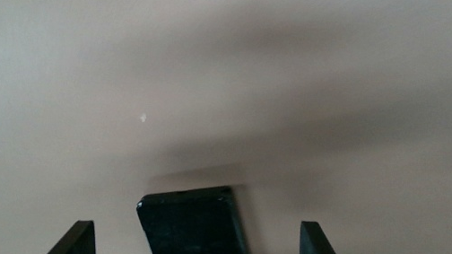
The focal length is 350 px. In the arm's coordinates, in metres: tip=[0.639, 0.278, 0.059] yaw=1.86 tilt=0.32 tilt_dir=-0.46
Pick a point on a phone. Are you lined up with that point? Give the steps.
Phone: pixel (192, 228)
Going straight down, the gripper lands at: (227, 160)
Gap right in the picture ≈ -0.023 m
Gap up in the picture ≈ -0.049 m
Picture right, in the arm's axes = (cos(yaw), sin(yaw)) = (cos(1.86), sin(1.86)) = (-0.285, 0.958)
Picture up, in the arm's axes = (-sin(yaw), cos(yaw)) = (-0.958, -0.285)
Move = gap right · picture right + gap up · picture up = -0.023 · (-0.285, 0.958) + (-0.049) · (-0.958, -0.285) = (0.053, -0.008) m
Goal = tip + move = (0.639, 0.278) + (0.053, -0.008) = (0.692, 0.270) m
Distance to move = √(0.053² + (-0.008)²) = 0.054 m
Lined up (within 0.02 m)? 0.054 ≥ 0.02, so no
